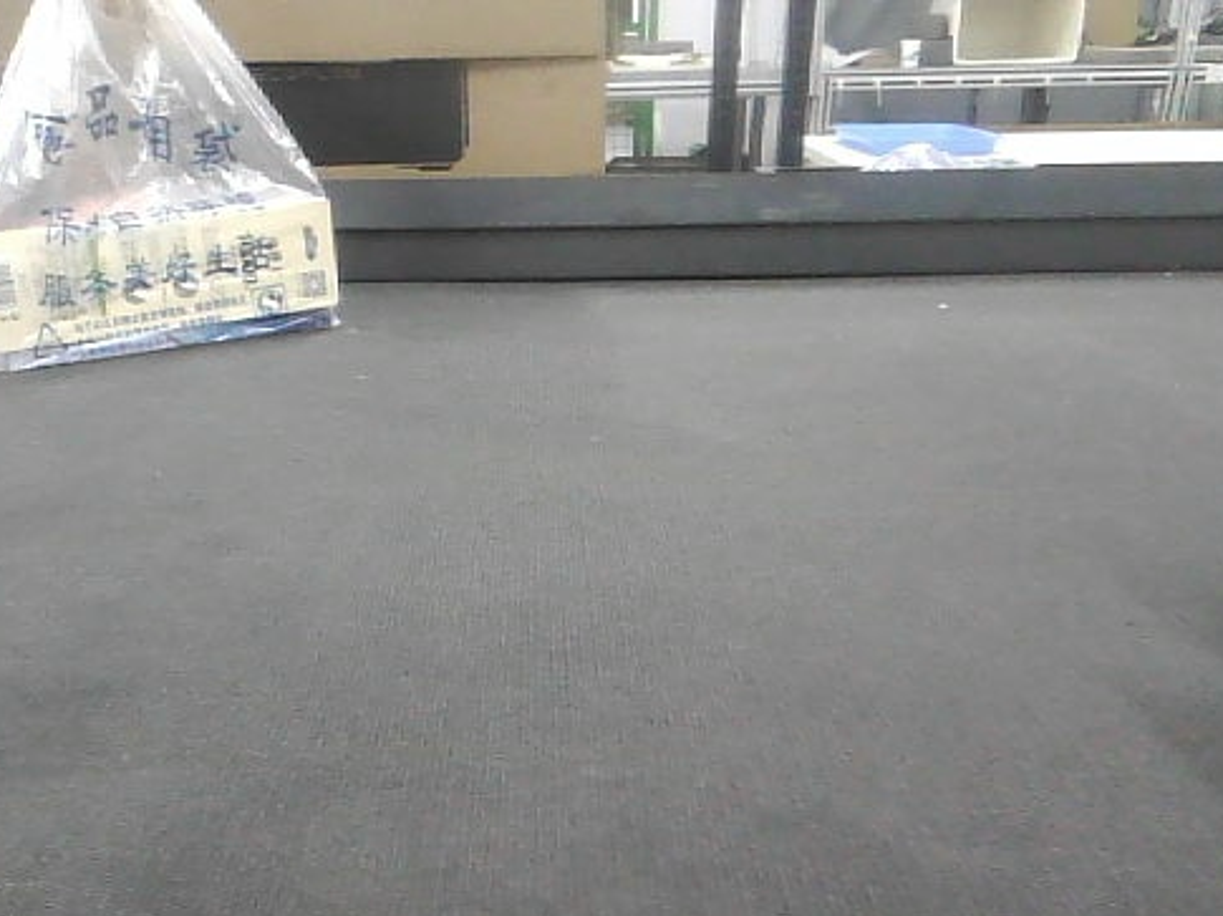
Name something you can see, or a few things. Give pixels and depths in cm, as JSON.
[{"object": "large cardboard box", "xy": [535, 71], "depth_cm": 97.4}, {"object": "clear plastic bag with box", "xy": [102, 215], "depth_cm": 76.7}]
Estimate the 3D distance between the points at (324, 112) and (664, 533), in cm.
63.6
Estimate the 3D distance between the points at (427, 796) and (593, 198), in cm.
73.3
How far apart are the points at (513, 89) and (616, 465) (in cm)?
51.8
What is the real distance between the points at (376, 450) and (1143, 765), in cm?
38.0
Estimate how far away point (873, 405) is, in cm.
66.5
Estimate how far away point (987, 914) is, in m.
0.289
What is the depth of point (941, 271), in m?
0.964
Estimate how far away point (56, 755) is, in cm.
35.7
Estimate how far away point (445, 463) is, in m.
0.600
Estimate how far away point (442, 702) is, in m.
0.382
